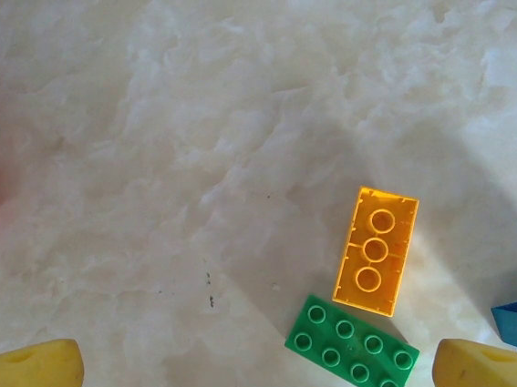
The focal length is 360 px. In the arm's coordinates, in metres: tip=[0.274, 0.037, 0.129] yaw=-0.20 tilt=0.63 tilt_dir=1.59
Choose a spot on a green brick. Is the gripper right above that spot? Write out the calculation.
Green brick: at (352, 361)
Going straight down, the gripper lands at: (289, 314)
Error right in the image ≈ 0.033 m
Error up in the image ≈ -0.023 m
Image right, in the arm's axes = (cos(yaw), sin(yaw)) = (cos(-0.20), sin(-0.20)) = (0.980, -0.199)
Image up, in the arm's axes = (-sin(yaw), cos(yaw)) = (0.199, 0.980)
Move = error right × image right + error up × image up = 0.033 × (0.980, -0.199) + (-0.023) × (0.199, 0.980) = (0.028, -0.029) m
New position = tip + move = (0.274, 0.037) + (0.028, -0.029) = (0.302, 0.008) m
Distance to move = √(0.028² + (-0.029)²) = 0.040 m
Lined up (within 0.02 m)? 0.040 ≥ 0.02, so no
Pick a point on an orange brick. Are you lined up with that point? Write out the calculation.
Orange brick: at (375, 250)
Going straight down, the gripper lands at: (289, 314)
Error right in the image ≈ 0.048 m
Error up in the image ≈ 0.035 m
Image right, in the arm's axes = (cos(yaw), sin(yaw)) = (cos(-0.20), sin(-0.20)) = (0.980, -0.199)
Image up, in the arm's axes = (-sin(yaw), cos(yaw)) = (0.199, 0.980)
Move = error right × image right + error up × image up = 0.048 × (0.980, -0.199) + 0.035 × (0.199, 0.980) = (0.054, 0.025) m
New position = tip + move = (0.274, 0.037) + (0.054, 0.025) = (0.328, 0.062) m
Distance to move = √(0.054² + 0.025²) = 0.060 m
Lined up (within 0.02 m)? 0.060 ≥ 0.02, so no
